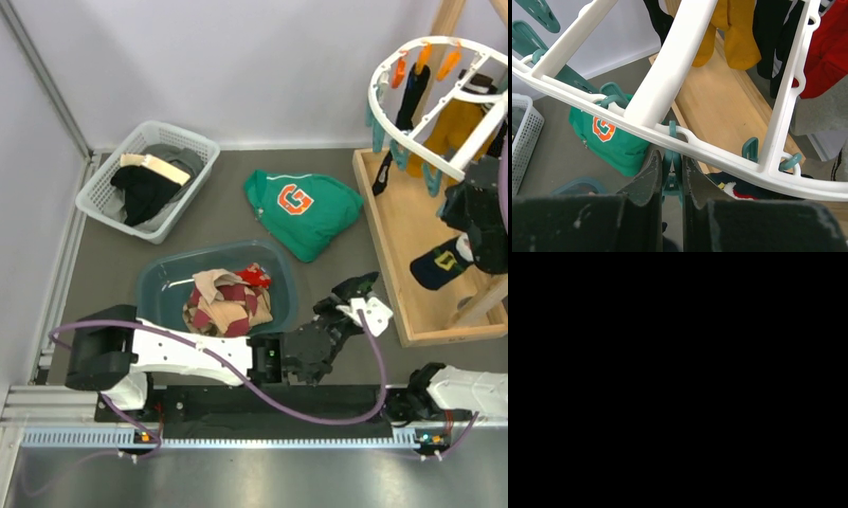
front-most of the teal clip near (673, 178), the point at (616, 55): the teal clip near (673, 178)
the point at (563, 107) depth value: 73 centimetres
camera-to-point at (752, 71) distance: 64 centimetres
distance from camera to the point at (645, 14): 63 centimetres
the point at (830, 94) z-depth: 33 centimetres
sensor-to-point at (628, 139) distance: 54 centimetres
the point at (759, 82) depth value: 63 centimetres
